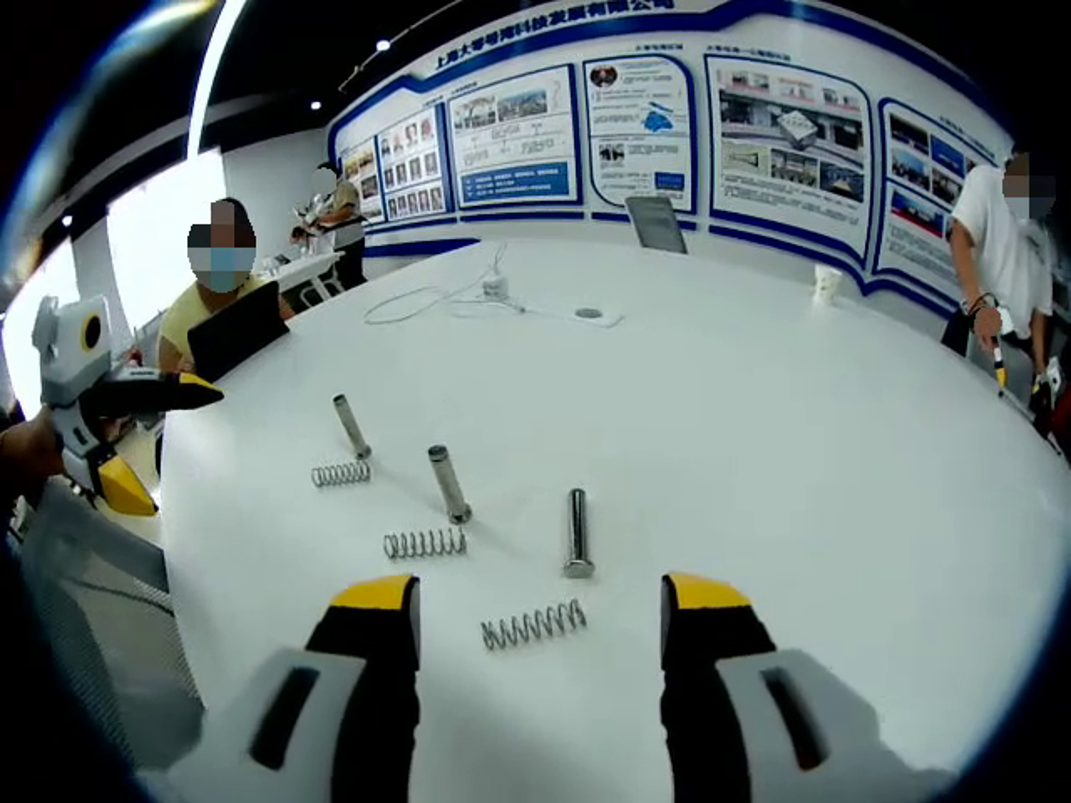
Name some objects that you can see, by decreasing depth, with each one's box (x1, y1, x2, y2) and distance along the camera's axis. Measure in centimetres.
1. gray mesh chair: [626, 196, 688, 254], 117.6 cm
2. white power adapter: [482, 266, 509, 303], 53.7 cm
3. white paper cup: [813, 264, 843, 304], 53.4 cm
4. metal spring: [311, 460, 372, 488], 25.7 cm
5. metal pin: [333, 393, 372, 460], 24.5 cm
6. metal pin: [428, 445, 472, 524], 21.3 cm
7. metal spring: [383, 529, 467, 560], 19.8 cm
8. metal pin: [564, 488, 594, 579], 17.4 cm
9. metal spring: [480, 599, 587, 651], 16.1 cm

